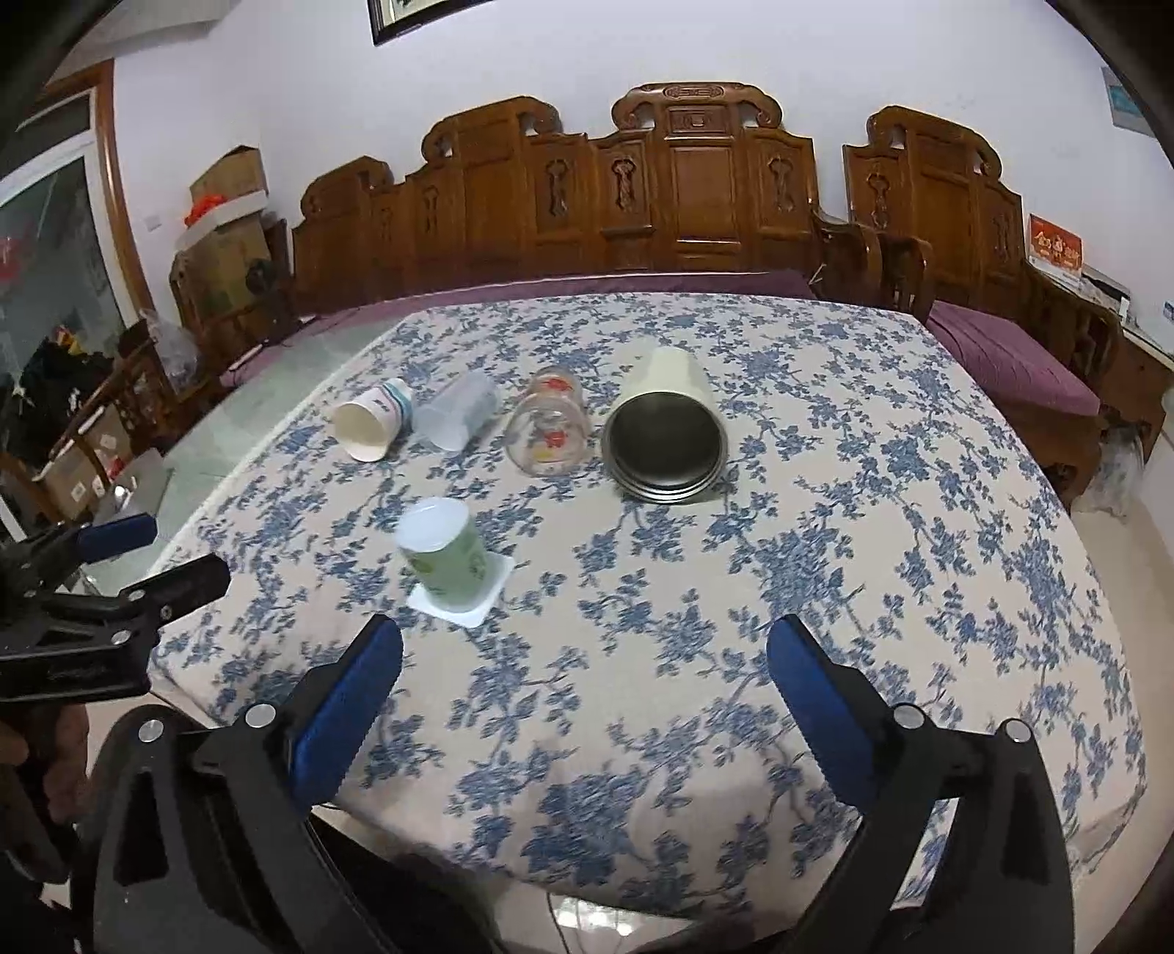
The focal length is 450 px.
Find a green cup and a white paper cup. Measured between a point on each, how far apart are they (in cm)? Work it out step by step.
Green cup: at (438, 538), depth ≈ 25.3 cm
White paper cup: at (368, 422), depth ≈ 41.7 cm
Offset across the image ≈ 16.6 cm
Depth offset = 41.7 − 25.3 = 16.4 cm
Distance = √(offset across the image² + depth offset²) = √(16.6² + 16.4²) = 23.3 cm
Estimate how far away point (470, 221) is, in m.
1.34
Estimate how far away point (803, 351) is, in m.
0.51
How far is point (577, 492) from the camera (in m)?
0.36
